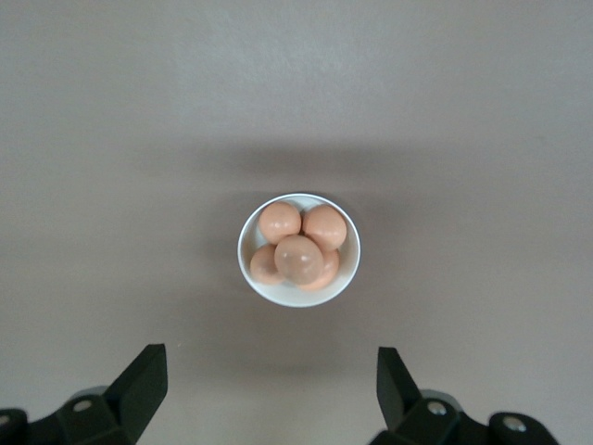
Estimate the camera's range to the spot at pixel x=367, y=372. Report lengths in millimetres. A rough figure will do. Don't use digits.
four hundred fifty-six millimetres
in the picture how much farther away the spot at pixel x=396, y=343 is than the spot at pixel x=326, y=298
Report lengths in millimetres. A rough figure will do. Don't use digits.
seventy-four millimetres
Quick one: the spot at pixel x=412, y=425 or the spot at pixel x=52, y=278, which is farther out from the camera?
the spot at pixel x=52, y=278
